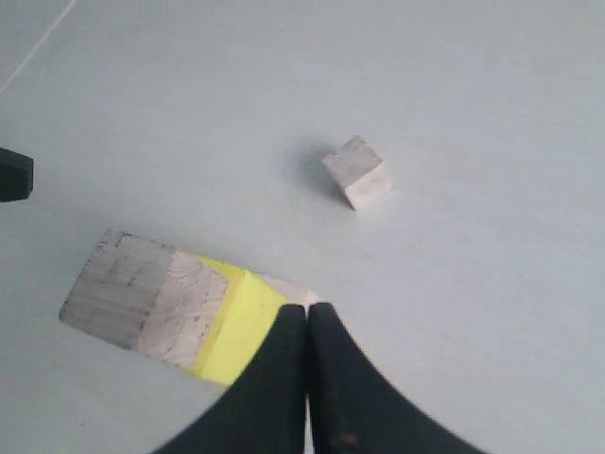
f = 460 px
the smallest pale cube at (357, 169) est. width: 39 mm
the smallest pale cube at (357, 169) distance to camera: 375 mm
